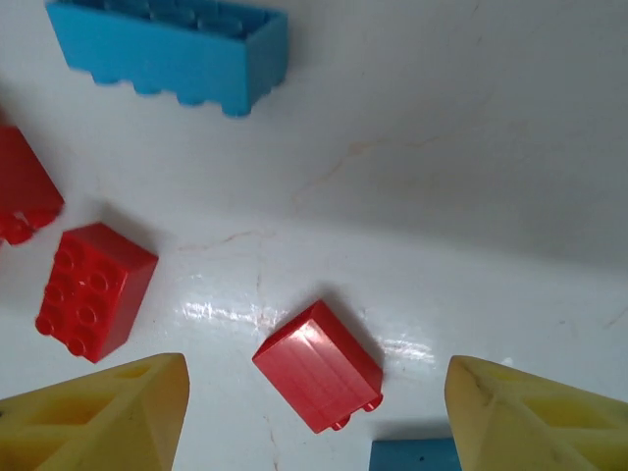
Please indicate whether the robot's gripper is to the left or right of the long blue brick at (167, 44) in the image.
Right
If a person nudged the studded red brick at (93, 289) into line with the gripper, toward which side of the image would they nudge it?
Right
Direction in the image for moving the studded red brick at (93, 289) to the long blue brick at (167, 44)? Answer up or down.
Up
